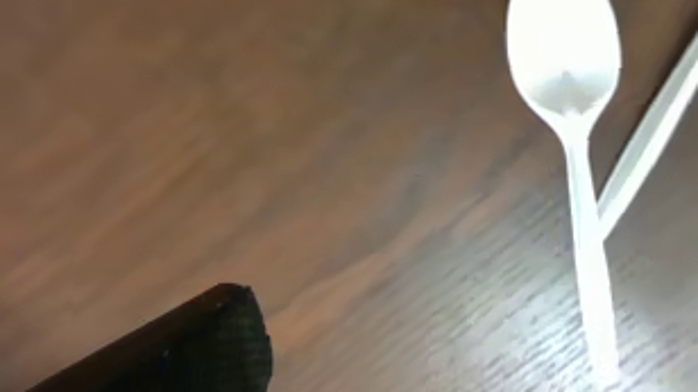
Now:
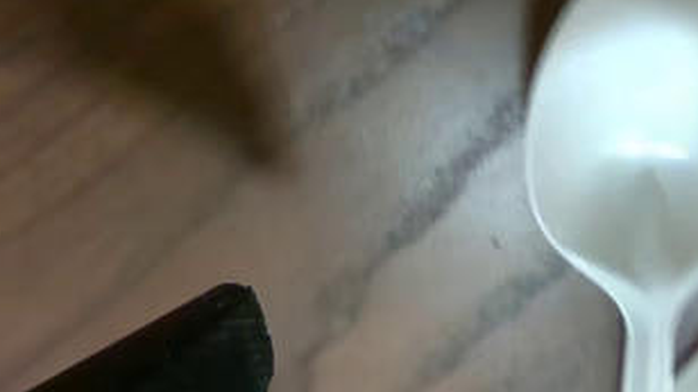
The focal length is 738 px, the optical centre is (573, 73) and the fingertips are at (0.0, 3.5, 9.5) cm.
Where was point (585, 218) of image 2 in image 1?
[540, 89]
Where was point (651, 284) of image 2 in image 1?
[571, 118]
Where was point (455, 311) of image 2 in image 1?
[489, 157]
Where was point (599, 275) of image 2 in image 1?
[548, 115]
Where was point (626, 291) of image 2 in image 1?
[561, 123]
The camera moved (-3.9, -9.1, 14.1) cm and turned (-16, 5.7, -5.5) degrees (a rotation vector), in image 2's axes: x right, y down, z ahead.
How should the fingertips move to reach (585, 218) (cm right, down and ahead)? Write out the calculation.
Match in image 1: (540, 89)
Lens distortion: small
Without the rotation = (540, 89) rotated by (16, -5.7, 5.5) degrees = (472, -129)
Parallax in y = -129 - 218 = -347 px
Pixels from centre = -129 - 73 = -202 px
Depth = (focal length * move down - pixels from centre * move ahead) / parallax = (738 * (-9.1) - (-202) * 14.1) / (-347) = (-6715.8 - (-2848.2)) / (-347) = -3867.6 / (-347) = 11.1 cm
Right of the camera = (x - centre x) * depth / focal length = (585 - 573) * 11.1 / 738 = 0.2 cm
Down from the camera = (y - centre y) * depth / focal length = (218 - 73) * 11.1 / 738 = 2.2 cm
Offset = (right, down, depth) - fingertips = (0.2, 2.2, 11.1) - (0.0, 3.5, 9.5) = (0.2, -1.3, 1.6) cm
Between the fingers? no
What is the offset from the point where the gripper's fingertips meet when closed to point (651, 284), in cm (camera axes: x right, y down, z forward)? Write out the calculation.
Match in image 1: (571, 118)
Lens distortion: small
Without the rotation = (571, 118) rotated by (16, -5.7, 5.5) degrees = (502, -95)
Parallax in y = -95 - 284 = -379 px
Pixels from centre = -95 - 73 = -168 px
Depth = (focal length * move down - pixels from centre * move ahead) / parallax = (738 * (-9.1) - (-168) * 14.1) / (-379) = (-6715.8 - (-2368.8)) / (-379) = -4347 / (-379) = 11.5 cm
Right of the camera = (x - centre x) * depth / focal length = (651 - 573) * 11.5 / 738 = 1.2 cm
Down from the camera = (y - centre y) * depth / focal length = (284 - 73) * 11.5 / 738 = 3.3 cm
Offset = (right, down, depth) - fingertips = (1.2, 3.3, 11.5) - (0.0, 3.5, 9.5) = (1.2, -0.2, 2.0) cm
Between the fingers? no
